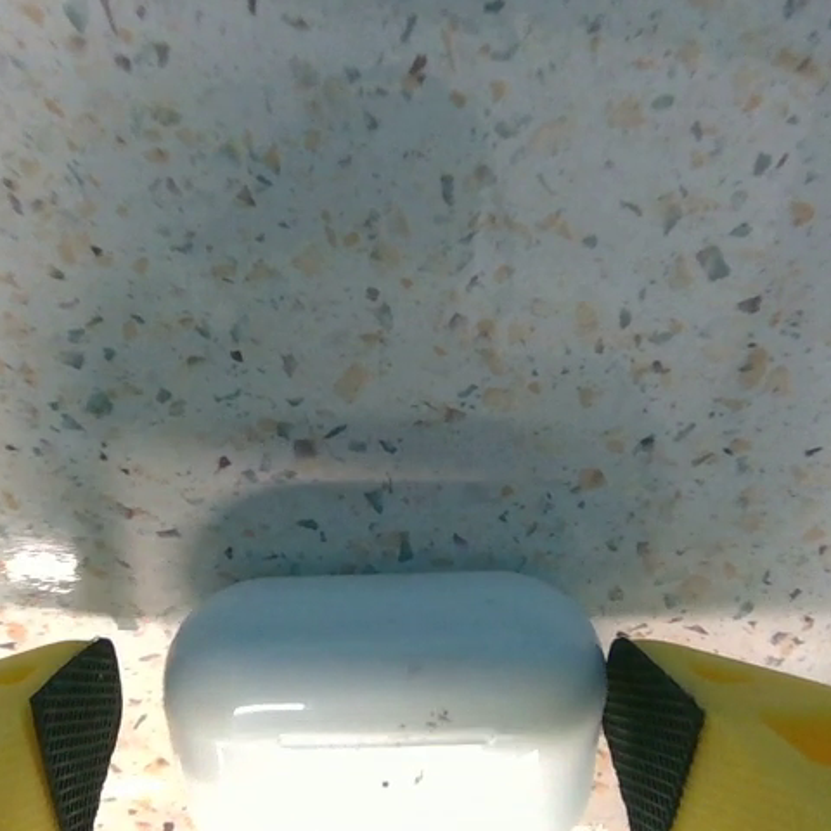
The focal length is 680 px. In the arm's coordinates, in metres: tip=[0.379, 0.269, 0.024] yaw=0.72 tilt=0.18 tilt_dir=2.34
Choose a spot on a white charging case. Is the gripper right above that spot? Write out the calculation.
White charging case: pixel (374, 702)
Going straight down, the gripper lands at: (358, 674)
Offset right in the picture ≈ 0.001 m
Offset up in the picture ≈ 0.003 m
Picture right, in the arm's axes = (cos(yaw), sin(yaw)) = (cos(0.72), sin(0.72)) = (0.752, 0.659)
Picture up, in the arm's axes = (-sin(yaw), cos(yaw)) = (-0.659, 0.752)
Move = offset right * picture right + offset up * picture up = 0.001 * (0.752, 0.659) + 0.003 * (-0.659, 0.752) = (-0.001, 0.003) m
Goal = tip + move = (0.379, 0.269) + (-0.001, 0.003) = (0.378, 0.272) m
Length of the move = sqrt((-0.001)^2 + 0.003^2) = 0.003 m
Lined up (within 0.02 m)? 0.003 < 0.02, so yes
